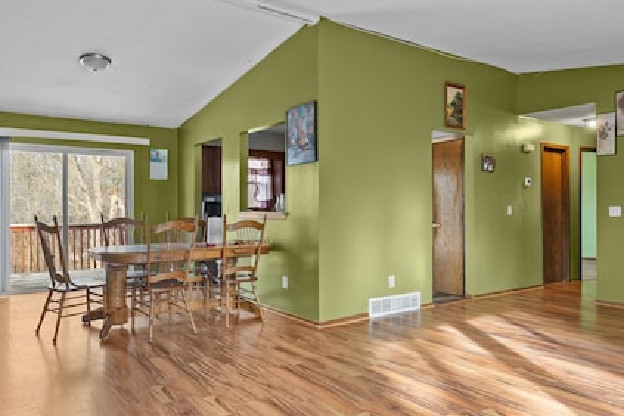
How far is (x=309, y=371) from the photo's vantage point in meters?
3.29

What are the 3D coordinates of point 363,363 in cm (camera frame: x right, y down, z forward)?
(36, 110, 345)

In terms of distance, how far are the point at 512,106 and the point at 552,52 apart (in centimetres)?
118

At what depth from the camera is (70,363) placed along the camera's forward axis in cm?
340

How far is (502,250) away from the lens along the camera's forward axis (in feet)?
20.6

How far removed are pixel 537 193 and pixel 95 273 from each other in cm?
569

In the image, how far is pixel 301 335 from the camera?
13.8ft

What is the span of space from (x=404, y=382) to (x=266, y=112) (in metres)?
3.31

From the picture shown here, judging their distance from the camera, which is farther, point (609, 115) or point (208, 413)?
point (609, 115)

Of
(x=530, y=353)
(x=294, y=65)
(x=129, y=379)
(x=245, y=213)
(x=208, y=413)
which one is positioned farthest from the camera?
(x=245, y=213)

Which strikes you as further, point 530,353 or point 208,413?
point 530,353

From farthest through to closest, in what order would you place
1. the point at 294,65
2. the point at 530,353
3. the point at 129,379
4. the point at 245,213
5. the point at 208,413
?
the point at 245,213, the point at 294,65, the point at 530,353, the point at 129,379, the point at 208,413

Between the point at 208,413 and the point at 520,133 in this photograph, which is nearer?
the point at 208,413

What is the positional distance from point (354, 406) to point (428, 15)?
3.41 meters

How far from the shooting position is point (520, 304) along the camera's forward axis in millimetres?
5636

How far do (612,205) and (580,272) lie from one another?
2282mm

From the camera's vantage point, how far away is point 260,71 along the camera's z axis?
17.9 ft

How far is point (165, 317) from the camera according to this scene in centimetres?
482

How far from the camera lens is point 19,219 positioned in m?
6.63

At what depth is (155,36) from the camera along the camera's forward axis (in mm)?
4632

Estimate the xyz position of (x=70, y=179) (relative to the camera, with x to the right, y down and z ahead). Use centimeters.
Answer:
(-345, -41, 672)

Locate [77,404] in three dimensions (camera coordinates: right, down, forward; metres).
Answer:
(-1.32, 1.11, 2.67)

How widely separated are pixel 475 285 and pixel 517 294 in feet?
2.35
